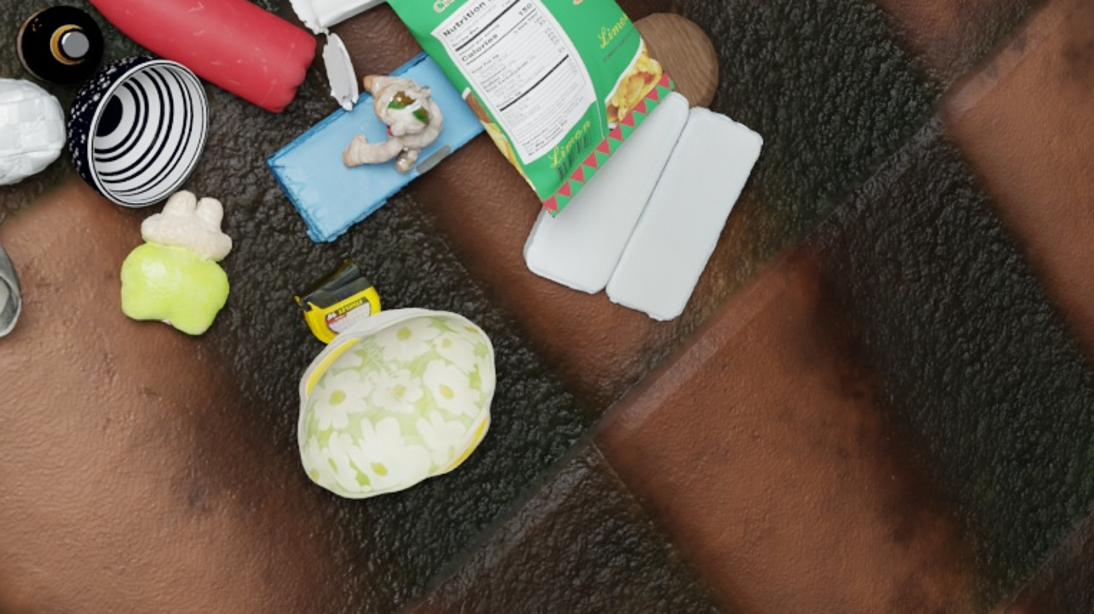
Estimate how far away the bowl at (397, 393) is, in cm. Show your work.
Opposite edges: (298, 404), (492, 404)
Physical size ≈ 16.7 cm
Apparent size = 492 − 298 = 194 px
Focal length ≈ 1310 px
Depth = focal length × physical size / apparent size = 1310 × 16.7 / 194 = 112.8 cm
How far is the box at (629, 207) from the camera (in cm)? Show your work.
Opposite edges: (681, 95), (584, 292)
Physical size ≈ 20.7 cm
Apparent size = √((681 − 584)² + (292 − 95)²) = 220 px
Depth = focal length × physical size / apparent size = 1310 × 20.7 / 220 = 123.3 cm
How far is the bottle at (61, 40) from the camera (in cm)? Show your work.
Opposite edges: (17, 45), (104, 45)
Physical size ≈ 6.6 cm
Apparent size = 104 − 17 = 87 px
Depth = focal length × physical size / apparent size = 1310 × 6.6 / 87 = 99.4 cm
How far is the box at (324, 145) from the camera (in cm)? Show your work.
Opposite edges: (292, 205), (456, 90)
Physical size ≈ 17.5 cm
Apparent size = √((456 − 292)² + (205 − 90)²) = 200 px
Depth = focal length × physical size / apparent size = 1310 × 17.5 / 200 = 114.6 cm
